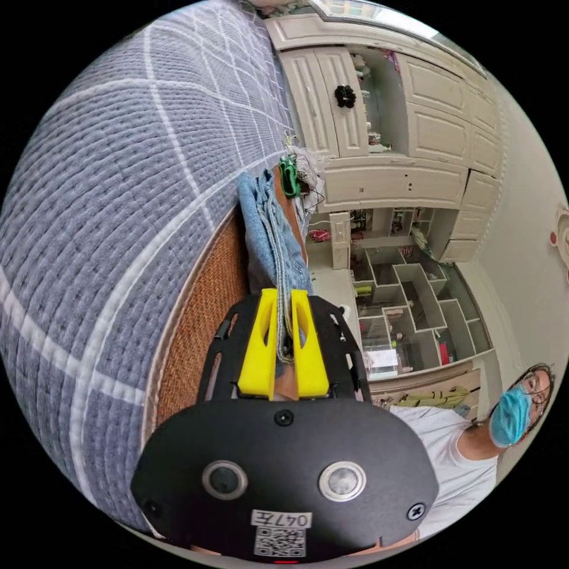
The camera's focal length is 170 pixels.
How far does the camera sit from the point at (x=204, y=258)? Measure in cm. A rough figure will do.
32 cm
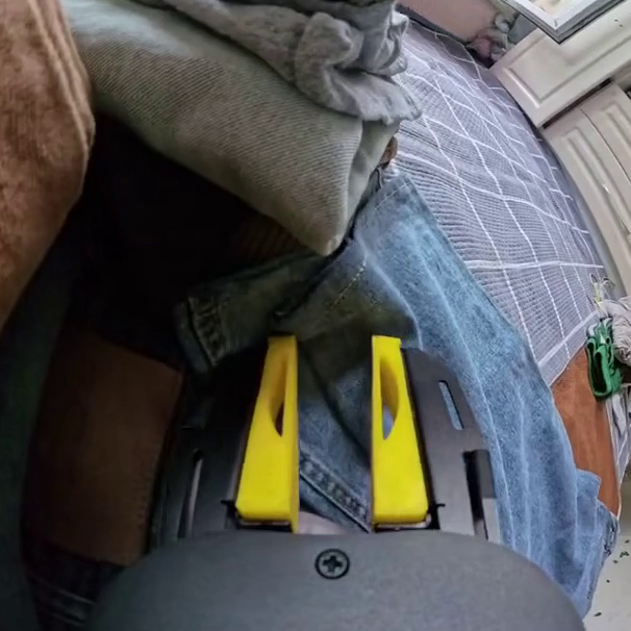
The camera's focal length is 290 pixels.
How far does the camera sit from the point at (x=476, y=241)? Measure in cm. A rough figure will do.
71 cm
